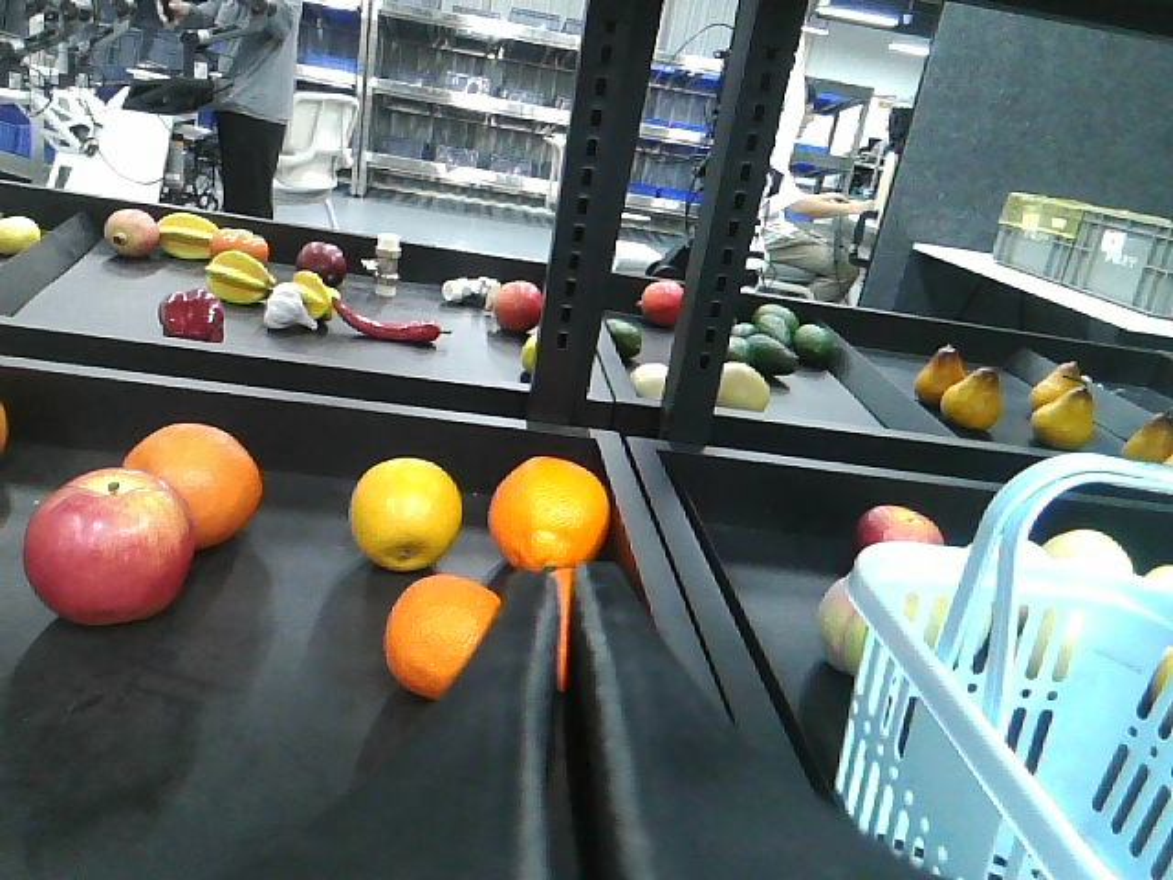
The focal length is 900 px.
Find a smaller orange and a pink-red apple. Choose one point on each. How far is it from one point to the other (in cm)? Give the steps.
Smaller orange: pixel (440, 633), depth ≈ 52.3 cm
Pink-red apple: pixel (107, 545), depth ≈ 53.1 cm
Offset in the image plane ≈ 20.1 cm
Depth offset = 53.1 - 52.3 = 0.8 cm
Straight-line distance = sqrt(offset in the image plane^2 + depth offset^2) = sqrt(20.1^2 + 0.8^2) = 20.1 cm
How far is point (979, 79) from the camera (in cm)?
301.6
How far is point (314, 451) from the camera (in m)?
0.812
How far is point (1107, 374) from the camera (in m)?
1.723
